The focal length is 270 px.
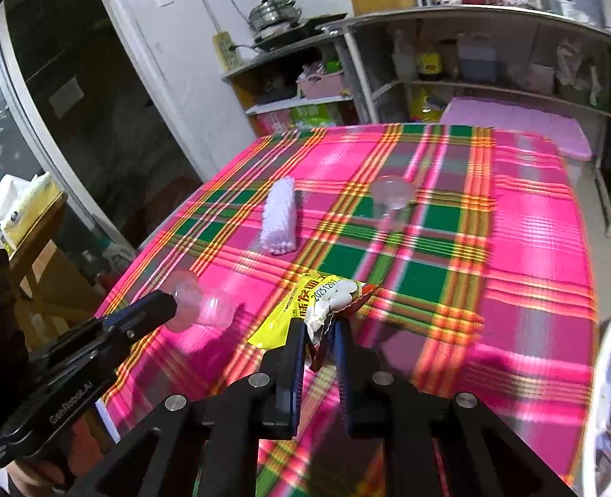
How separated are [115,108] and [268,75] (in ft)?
7.521

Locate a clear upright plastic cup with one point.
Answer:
(392, 199)

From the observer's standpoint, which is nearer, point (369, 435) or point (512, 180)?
point (369, 435)

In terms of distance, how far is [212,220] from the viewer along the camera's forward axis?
1.285 feet

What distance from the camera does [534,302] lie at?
14.2 cm

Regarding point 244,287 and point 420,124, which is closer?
point 244,287

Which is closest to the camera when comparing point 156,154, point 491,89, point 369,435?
point 369,435

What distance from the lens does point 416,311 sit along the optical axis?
0.596ft

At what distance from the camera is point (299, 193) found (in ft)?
1.148

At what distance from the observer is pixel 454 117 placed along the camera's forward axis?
74.7 cm

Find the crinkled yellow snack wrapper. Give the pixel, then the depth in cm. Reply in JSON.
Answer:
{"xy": [319, 311], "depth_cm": 11.9}

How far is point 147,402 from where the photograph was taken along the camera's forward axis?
0.662 feet

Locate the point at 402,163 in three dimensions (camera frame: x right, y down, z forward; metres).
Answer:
(0.122, -0.109, 0.319)

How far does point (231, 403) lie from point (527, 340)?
0.182 meters

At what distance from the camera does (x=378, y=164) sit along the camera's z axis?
13.16 inches

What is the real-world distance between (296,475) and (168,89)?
1446 mm

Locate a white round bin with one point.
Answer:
(606,360)

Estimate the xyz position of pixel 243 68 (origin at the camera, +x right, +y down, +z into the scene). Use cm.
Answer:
(-30.7, -87.2, 108.3)

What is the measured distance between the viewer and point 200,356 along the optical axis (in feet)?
0.734

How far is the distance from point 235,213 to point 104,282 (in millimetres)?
1057
